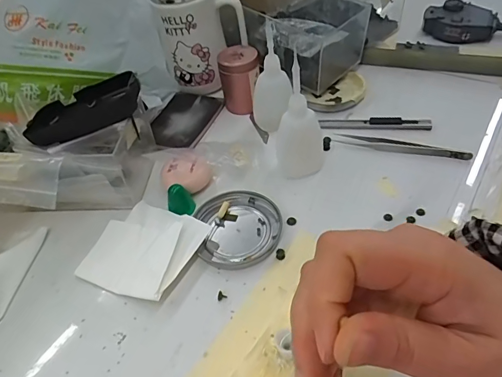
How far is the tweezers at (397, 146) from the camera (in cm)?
39.6
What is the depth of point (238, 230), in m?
0.35
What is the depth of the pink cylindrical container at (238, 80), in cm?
46.0
